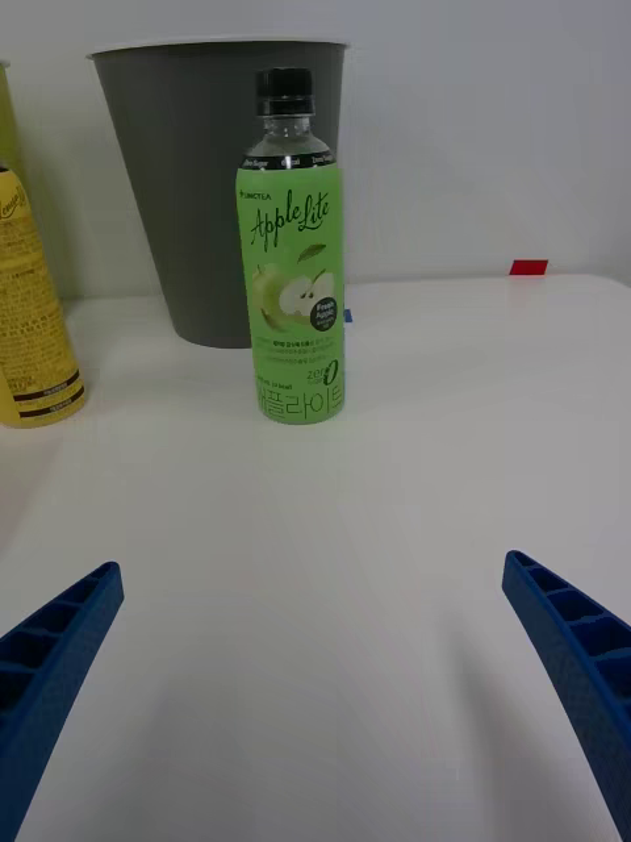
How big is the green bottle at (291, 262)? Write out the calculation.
Physical size ≈ 20.5 cm
Opposite edges: (282, 68), (299, 423)
Size in the image = √((299 − 282)² + (423 − 68)²) = 355 px
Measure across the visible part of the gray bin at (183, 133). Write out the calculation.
Physical size ≈ 22.9 cm
Opposite edges: (218, 40), (218, 346)
Size in the image = 346 − 40 = 306 px
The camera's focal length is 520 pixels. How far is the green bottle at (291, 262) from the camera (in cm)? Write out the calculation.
Depth = focal length × physical size ÷ size in the image = 520 × 20.5 ÷ 355 = 30.0 cm
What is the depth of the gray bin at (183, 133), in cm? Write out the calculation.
Depth = focal length × physical size ÷ size in the image = 520 × 22.9 ÷ 306 = 38.9 cm
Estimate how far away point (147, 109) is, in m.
0.36
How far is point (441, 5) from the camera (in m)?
0.48
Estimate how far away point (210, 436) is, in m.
0.35
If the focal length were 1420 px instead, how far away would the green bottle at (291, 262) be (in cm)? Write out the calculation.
Depth = focal length × physical size ÷ size in the image = 1420 × 20.5 ÷ 355 = 82.0 cm
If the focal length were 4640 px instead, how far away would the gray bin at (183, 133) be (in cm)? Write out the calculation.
Depth = focal length × physical size ÷ size in the image = 4640 × 22.9 ÷ 306 = 347.2 cm
